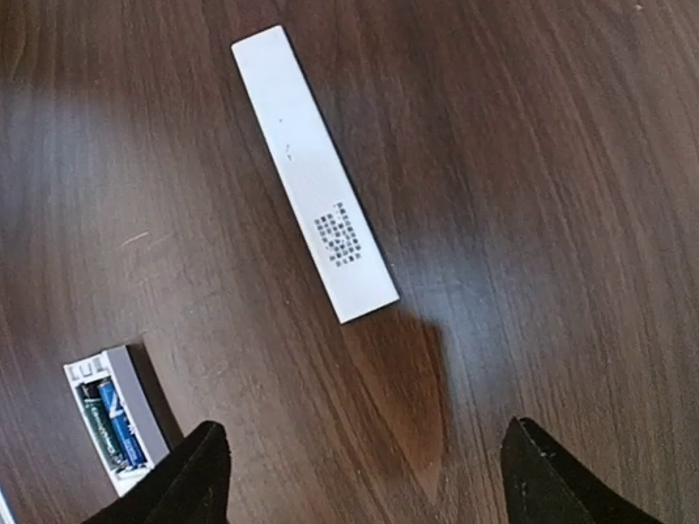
How far must the fingertips go to be at the blue battery? Roughly is fine.
14 cm
